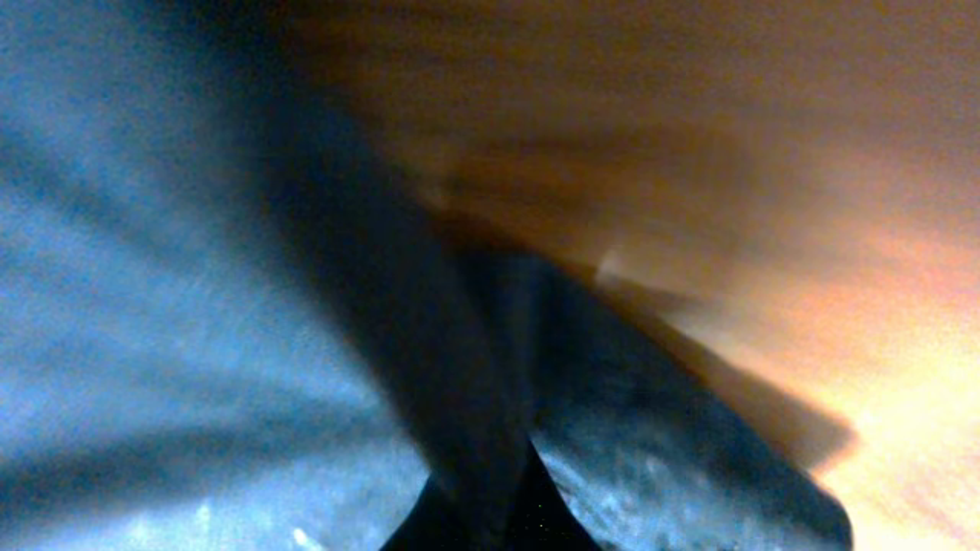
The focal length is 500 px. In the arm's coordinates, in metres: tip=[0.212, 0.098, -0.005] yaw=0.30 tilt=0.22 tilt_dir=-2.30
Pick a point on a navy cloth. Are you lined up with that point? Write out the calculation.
Navy cloth: pixel (490, 458)
Spot straight below the gripper: (494, 413)
Error right in the image ≈ 0.003 m
Error up in the image ≈ 0.014 m (as if seen from straight overhead; perspective puts the point's pixel below the landing spot)
Image right, in the arm's axes = (cos(yaw), sin(yaw)) = (cos(0.30), sin(0.30)) = (0.955, 0.296)
Image up, in the arm's axes = (-sin(yaw), cos(yaw)) = (-0.296, 0.955)
Move = error right * image right + error up * image up = 0.003 * (0.955, 0.296) + 0.014 * (-0.296, 0.955) = (-0.001, 0.014) m
Target = tip + move = (0.212, 0.098) + (-0.001, 0.014) = (0.211, 0.112) m
Length of the move = sqrt((-0.001)^2 + 0.014^2) = 0.014 m
Lined up (within 0.02 m)? 0.014 < 0.02, so yes
